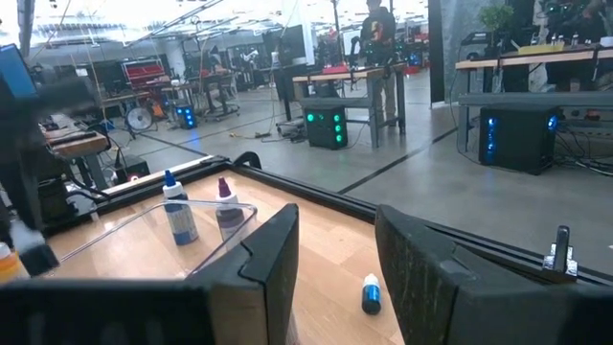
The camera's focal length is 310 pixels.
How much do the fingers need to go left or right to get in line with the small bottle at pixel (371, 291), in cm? That's 5.5 cm to the right.
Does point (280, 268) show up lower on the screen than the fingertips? Yes.
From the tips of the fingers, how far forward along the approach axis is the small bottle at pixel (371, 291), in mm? That'd be 151 mm.
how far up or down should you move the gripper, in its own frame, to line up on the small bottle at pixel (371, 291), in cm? Move 16.7 cm down.
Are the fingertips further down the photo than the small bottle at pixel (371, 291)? No.
